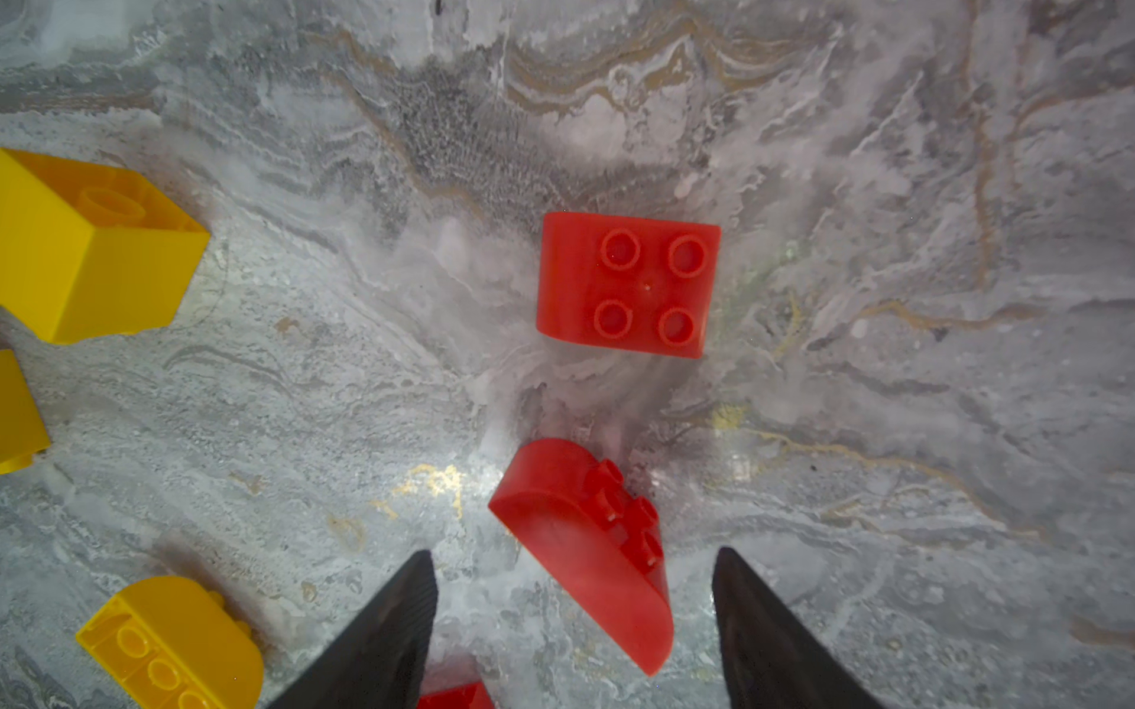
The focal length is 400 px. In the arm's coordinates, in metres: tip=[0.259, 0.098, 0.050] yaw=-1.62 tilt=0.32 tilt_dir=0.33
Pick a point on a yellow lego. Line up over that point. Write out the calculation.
Yellow lego: pixel (100, 247)
Spot straight below the gripper: (575, 544)
Error right in the picture ~ -0.133 m
Error up in the picture ~ 0.073 m
Picture right, in the arm's axes = (cos(yaw), sin(yaw)) = (cos(-1.62), sin(-1.62)) = (-0.049, -0.999)
Picture up, in the arm's axes = (-sin(yaw), cos(yaw)) = (0.999, -0.049)
Move = error right * picture right + error up * picture up = -0.133 * (-0.049, -0.999) + 0.073 * (0.999, -0.049) = (0.079, 0.129) m
Goal = tip + move = (0.259, 0.098) + (0.079, 0.129) = (0.338, 0.227) m
Distance to move = sqrt(0.079**2 + 0.129**2) = 0.151 m
Lined up before the move (within 0.02 m)? 0.151 >= 0.02, so no
